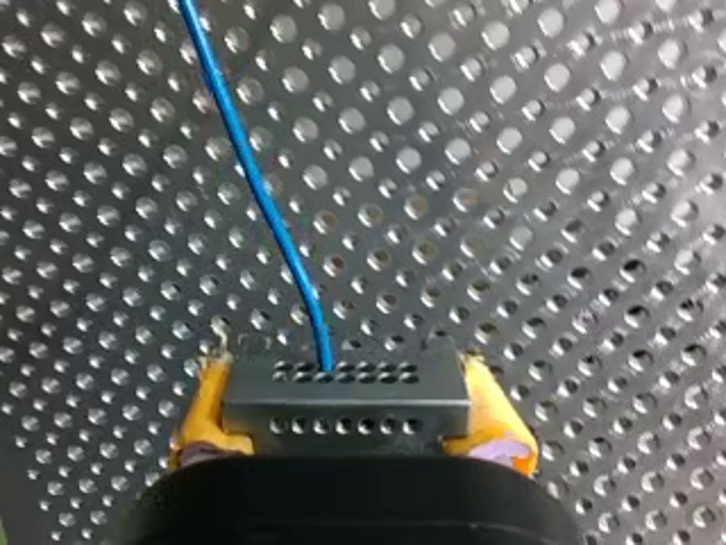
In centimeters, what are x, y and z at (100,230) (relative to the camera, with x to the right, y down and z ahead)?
(-12.2, -2.0, 31.4)

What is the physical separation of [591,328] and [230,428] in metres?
0.213

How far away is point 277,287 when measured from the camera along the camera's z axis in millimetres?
308

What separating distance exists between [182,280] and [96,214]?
0.050 metres

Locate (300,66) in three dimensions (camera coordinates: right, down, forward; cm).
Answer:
(-2.5, -8.3, 27.7)

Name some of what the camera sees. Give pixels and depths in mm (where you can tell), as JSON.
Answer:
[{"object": "blue cable", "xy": [255, 187]}, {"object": "black connector", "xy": [345, 393], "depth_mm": 113}]

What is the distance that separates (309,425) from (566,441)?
0.735 feet

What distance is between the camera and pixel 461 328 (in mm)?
299

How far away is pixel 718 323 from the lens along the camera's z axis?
0.284 meters

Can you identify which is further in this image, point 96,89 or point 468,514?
point 96,89

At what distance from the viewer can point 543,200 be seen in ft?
0.913

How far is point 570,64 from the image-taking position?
262 mm

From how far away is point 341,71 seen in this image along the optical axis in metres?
0.277

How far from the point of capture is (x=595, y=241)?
0.917 ft

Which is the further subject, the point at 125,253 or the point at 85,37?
the point at 125,253

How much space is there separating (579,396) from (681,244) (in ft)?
0.249

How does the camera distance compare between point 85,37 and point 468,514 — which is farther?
point 85,37

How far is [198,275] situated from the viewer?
1.024 ft
